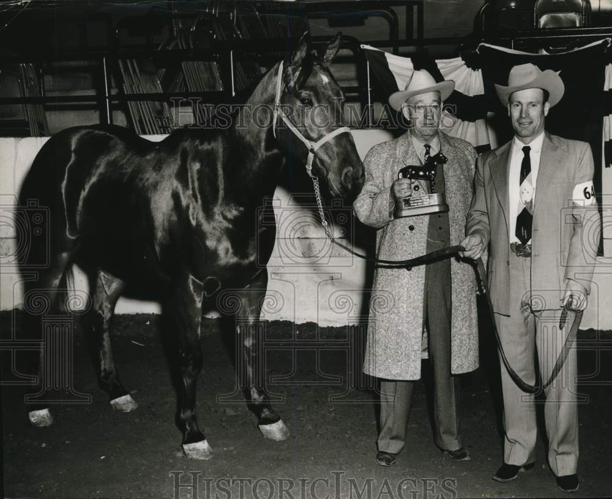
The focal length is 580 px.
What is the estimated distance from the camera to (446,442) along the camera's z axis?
3.25m

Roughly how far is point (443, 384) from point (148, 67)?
6.02m

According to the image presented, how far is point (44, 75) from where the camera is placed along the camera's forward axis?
31.6ft

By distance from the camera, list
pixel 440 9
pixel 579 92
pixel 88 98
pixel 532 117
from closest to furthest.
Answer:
1. pixel 532 117
2. pixel 579 92
3. pixel 88 98
4. pixel 440 9

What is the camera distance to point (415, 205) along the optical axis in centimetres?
292

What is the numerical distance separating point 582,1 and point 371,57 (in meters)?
2.79

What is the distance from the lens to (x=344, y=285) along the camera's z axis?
5812 millimetres

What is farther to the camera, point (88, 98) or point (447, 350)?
point (88, 98)

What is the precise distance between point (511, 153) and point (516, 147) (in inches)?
1.6

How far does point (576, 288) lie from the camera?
270cm

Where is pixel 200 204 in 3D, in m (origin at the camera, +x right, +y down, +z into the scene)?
(-0.62, -0.27, 3.40)

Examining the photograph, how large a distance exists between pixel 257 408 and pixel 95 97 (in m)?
4.07

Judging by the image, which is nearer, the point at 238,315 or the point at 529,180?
the point at 529,180

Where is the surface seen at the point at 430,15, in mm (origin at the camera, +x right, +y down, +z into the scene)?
(1866, -3513, 8625)

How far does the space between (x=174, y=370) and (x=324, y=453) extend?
6.61ft

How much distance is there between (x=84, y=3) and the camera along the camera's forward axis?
27.1 ft

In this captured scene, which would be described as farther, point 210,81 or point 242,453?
point 210,81

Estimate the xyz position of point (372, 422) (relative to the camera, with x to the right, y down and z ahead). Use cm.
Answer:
(45, 116, 386)

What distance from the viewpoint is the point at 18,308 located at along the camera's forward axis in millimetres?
6137

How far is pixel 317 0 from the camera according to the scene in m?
5.51

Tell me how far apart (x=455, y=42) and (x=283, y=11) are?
11.4 ft

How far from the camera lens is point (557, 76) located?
284cm

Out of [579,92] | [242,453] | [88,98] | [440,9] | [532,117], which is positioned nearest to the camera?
[532,117]
